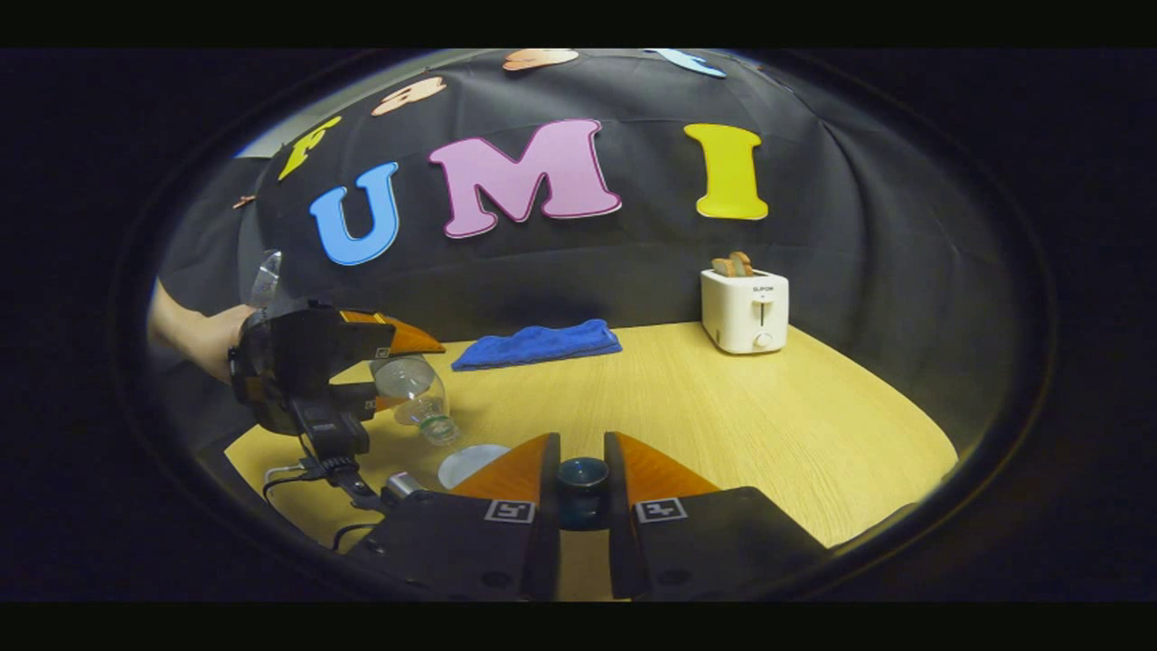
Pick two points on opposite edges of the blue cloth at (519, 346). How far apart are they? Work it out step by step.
True size ≈ 34.8 cm
Edge pixels: (463, 354), (613, 334)
Apparent size = √((613 - 463)² + (354 - 334)²) = 151 px
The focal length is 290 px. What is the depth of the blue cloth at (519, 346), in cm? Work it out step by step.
Depth = focal length · true size / apparent size = 290 · 34.8 / 151 = 66.8 cm
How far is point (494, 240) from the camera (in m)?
0.589
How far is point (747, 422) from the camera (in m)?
0.300
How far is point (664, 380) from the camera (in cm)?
44.8
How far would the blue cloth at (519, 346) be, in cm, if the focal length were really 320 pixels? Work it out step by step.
Depth = focal length · true size / apparent size = 320 · 34.8 / 151 = 73.7 cm
